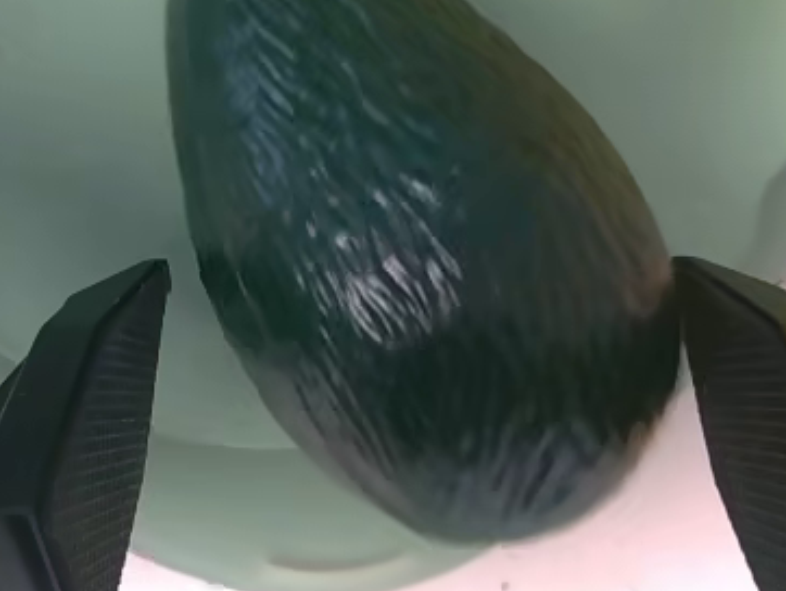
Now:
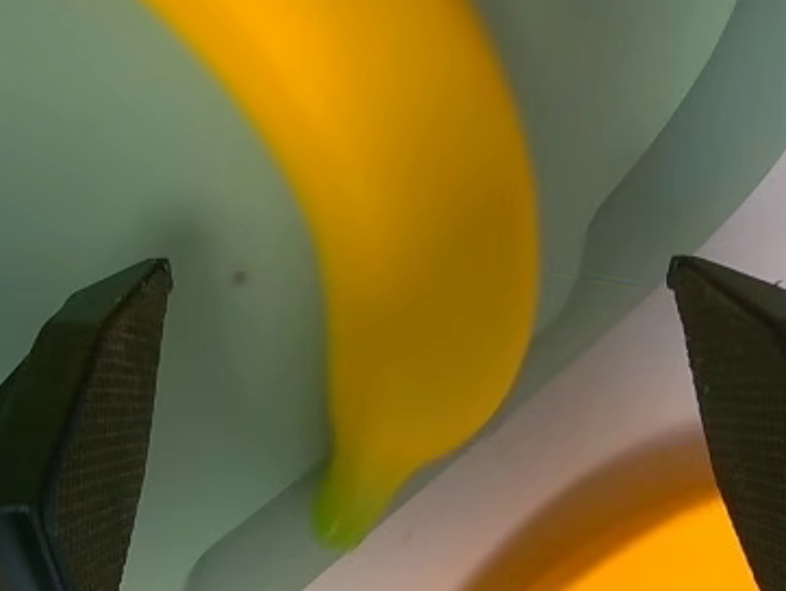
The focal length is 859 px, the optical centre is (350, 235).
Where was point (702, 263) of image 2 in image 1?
on the gripper
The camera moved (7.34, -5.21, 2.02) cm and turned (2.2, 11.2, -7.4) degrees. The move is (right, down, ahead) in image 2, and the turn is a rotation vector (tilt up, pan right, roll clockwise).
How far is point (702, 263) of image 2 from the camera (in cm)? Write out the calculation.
Same point in image 1: it moves with the camera, so can't triangulate
Depth by eye ≈ 12.0 cm
